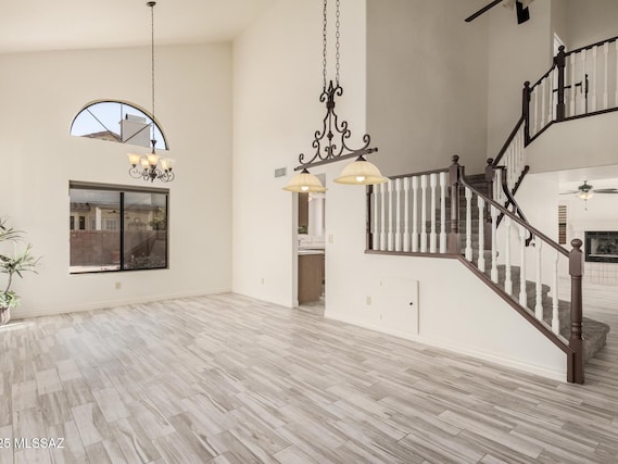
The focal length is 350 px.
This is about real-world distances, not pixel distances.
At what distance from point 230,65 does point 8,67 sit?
12.8 feet

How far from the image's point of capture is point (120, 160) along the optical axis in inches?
257

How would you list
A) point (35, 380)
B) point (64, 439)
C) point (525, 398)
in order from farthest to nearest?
1. point (35, 380)
2. point (525, 398)
3. point (64, 439)

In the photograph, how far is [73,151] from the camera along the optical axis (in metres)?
6.06

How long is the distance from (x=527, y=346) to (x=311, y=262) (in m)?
3.94

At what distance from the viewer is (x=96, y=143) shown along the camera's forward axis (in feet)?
20.6

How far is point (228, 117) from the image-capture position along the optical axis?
7840mm

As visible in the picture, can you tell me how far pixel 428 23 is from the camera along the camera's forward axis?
585cm

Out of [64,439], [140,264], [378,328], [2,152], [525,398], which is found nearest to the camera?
[64,439]

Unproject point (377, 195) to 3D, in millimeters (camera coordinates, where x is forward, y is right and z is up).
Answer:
(4719, 924, 496)

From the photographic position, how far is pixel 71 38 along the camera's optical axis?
5519 mm

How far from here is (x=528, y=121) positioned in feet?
18.5

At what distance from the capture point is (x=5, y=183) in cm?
553

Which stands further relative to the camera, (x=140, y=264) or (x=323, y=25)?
(x=140, y=264)

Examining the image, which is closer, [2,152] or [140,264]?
[2,152]

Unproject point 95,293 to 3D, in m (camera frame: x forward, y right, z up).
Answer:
(6.29, -3.74, -1.08)

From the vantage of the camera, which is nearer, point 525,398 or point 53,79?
point 525,398

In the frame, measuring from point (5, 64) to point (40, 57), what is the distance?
1.59 feet

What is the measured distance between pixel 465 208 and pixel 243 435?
15.3ft

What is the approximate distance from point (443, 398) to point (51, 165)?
6.56 m

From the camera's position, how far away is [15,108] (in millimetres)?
5598

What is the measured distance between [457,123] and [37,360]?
23.3 ft

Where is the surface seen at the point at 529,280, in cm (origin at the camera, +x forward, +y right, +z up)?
(457, 291, -64)
